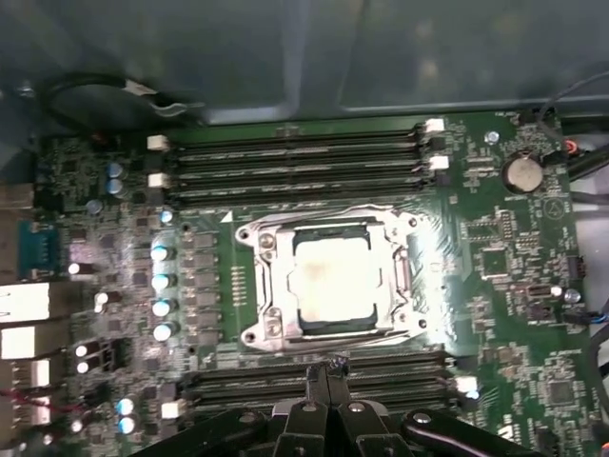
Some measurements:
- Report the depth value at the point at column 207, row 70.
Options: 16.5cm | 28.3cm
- 16.5cm
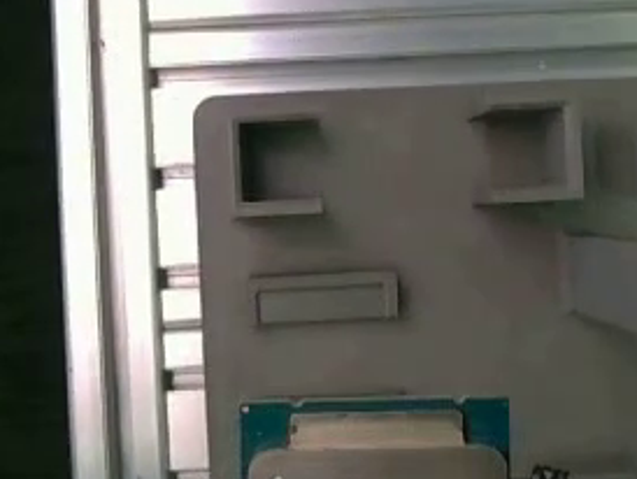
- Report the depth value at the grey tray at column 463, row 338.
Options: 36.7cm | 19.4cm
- 36.7cm
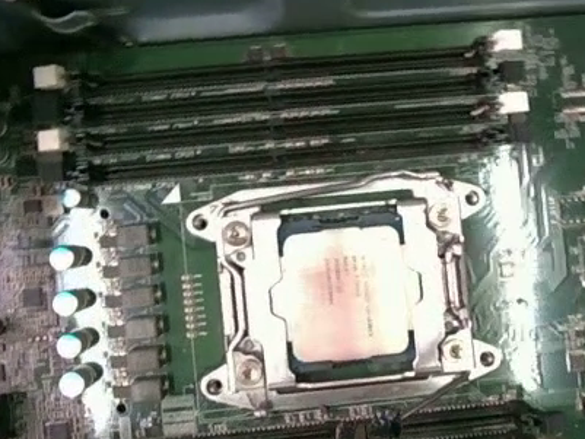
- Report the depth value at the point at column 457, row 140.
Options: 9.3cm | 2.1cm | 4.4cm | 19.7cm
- 19.7cm
